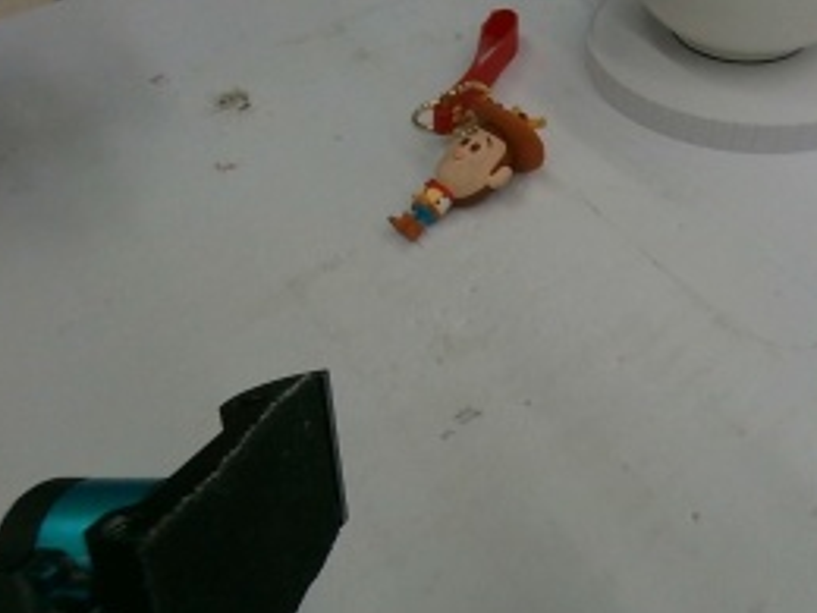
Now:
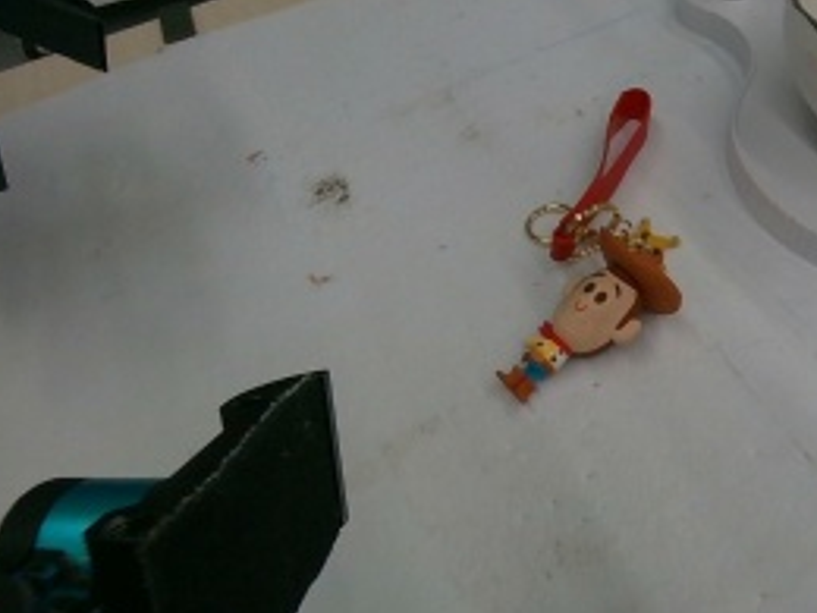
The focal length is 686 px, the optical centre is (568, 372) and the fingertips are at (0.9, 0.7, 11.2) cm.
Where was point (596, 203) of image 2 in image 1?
[469, 80]
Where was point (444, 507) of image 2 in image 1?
[346, 321]
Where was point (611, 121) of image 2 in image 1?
[483, 36]
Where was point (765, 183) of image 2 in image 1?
[616, 72]
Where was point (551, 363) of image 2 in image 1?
[435, 206]
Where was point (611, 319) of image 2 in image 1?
[484, 165]
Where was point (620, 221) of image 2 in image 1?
[492, 102]
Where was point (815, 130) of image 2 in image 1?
[657, 33]
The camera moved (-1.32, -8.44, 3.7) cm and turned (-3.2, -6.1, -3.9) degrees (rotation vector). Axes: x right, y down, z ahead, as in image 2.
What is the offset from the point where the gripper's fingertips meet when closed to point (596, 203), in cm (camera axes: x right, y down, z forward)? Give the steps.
Match in image 1: (469, 80)
Lens distortion: small
Without the rotation = (469, 80) rotated by (3.2, 6.1, 3.9) degrees = (563, 32)
Shift in y = 32 - 203 = -171 px
Pixels from centre = 32 - 372 = -340 px
Depth = (focal length · move down - pixels from centre · move ahead) / shift = (686 · (-8.44) - (-340) · 3.7) / (-171) = (-5789.84 - (-1258)) / (-171) = -4531.84 / (-171) = 26.5 cm
Right of the camera = (x - centre x) · depth / focal length = (596 - 568) · 26.5 / 686 = 1.1 cm
Down from the camera = (y - centre y) · depth / focal length = (203 - 372) · 26.5 / 686 = -6.5 cm
From the fingertips = (right, down, depth) - fingertips = (1.1, -6.5, 26.5) - (0.9, 0.7, 11.2) = (0.2, -7.2, 15.3) cm
Would the fingertips close on that exact spot? no
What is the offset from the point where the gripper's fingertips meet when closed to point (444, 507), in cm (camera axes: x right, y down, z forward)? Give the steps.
Match in image 1: (346, 321)
Lens distortion: small
Without the rotation = (346, 321) rotated by (3.2, 6.1, 3.9) degrees = (428, 272)
Shift in y = 272 - 507 = -235 px
Pixels from centre = 272 - 372 = -100 px
Depth = (focal length · move down - pixels from centre · move ahead) / shift = (686 · (-8.44) - (-100) · 3.7) / (-235) = (-5789.84 - (-370)) / (-235) = -5419.84 / (-235) = 23.1 cm
Right of the camera = (x - centre x) · depth / focal length = (444 - 568) · 23.1 / 686 = -4.2 cm
Down from the camera = (y - centre y) · depth / focal length = (507 - 372) · 23.1 / 686 = 4.5 cm
From the fingertips = (right, down, depth) - fingertips = (-4.2, 4.5, 23.1) - (0.9, 0.7, 11.2) = (-5.1, 3.8, 11.9) cm
Would the fingertips close on that exact spot? no
